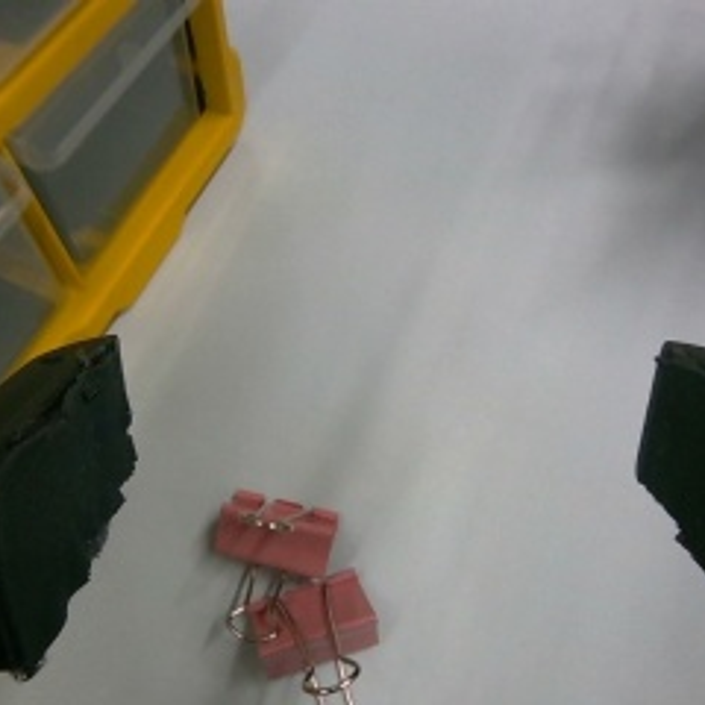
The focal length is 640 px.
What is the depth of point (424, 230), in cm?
32.2
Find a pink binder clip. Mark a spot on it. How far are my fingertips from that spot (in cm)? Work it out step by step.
Where the fingertips would meet: at (379, 395), depth ~ 11.4 cm
Pink binder clip: at (318, 621), depth ~ 21.6 cm
Forward = object depth - fingertip depth = 21.6 - 11.4 = 10.2 cm
Right of the fingertips ~ -1.2 cm
Down from the fingertips ~ 8.3 cm
Distance = sqrt(forward**2 + right**2 + down**2) = sqrt(10.2**2 + (-1.2)**2 + 8.3**2) = 13.2 cm
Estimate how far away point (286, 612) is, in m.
0.219
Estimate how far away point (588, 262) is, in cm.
31.3
